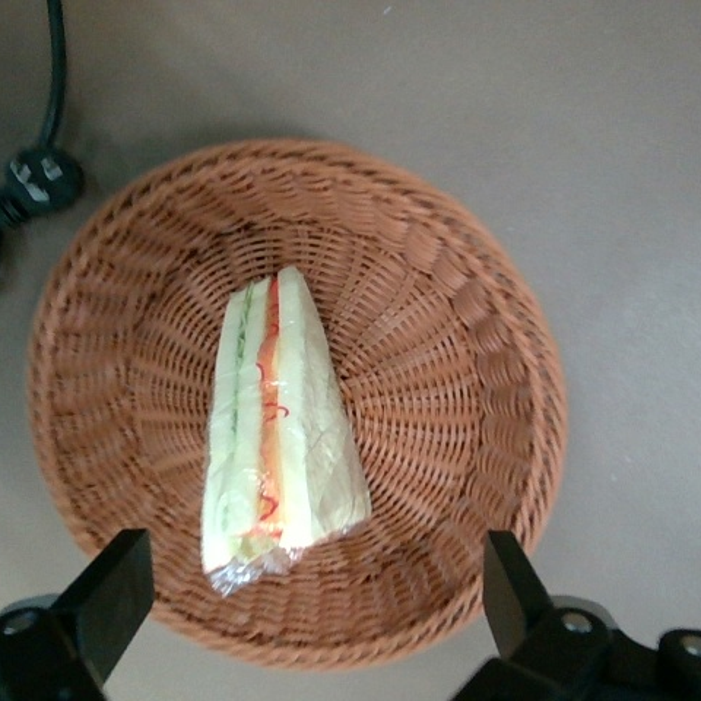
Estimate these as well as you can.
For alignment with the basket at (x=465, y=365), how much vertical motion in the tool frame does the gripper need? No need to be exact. 2 cm up.
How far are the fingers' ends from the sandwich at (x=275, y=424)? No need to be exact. Roughly 10 cm.
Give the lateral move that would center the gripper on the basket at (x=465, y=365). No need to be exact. 7 cm to the right.
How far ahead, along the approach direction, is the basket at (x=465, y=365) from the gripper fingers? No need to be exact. Roughly 17 cm.
